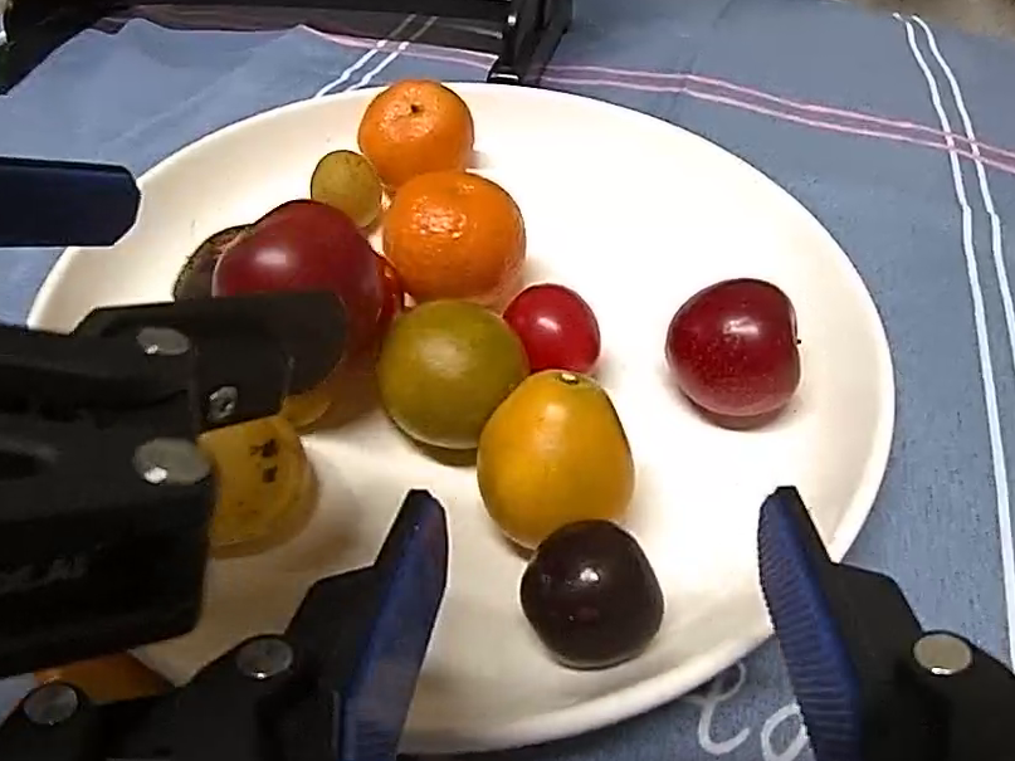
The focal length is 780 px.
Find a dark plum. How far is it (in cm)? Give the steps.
Position in the image: (590, 595)
Edges: (533, 628), (650, 561)
Apparent span = √((650 - 533)² + (628 - 561)²) = 135 px
Physical span ≈ 2.7 cm
Distance = focal length · physical span / apparent span = 780 · 2.7 / 135 = 15.6 cm
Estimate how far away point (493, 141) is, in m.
0.299
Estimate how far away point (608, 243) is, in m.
0.274
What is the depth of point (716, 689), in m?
0.163
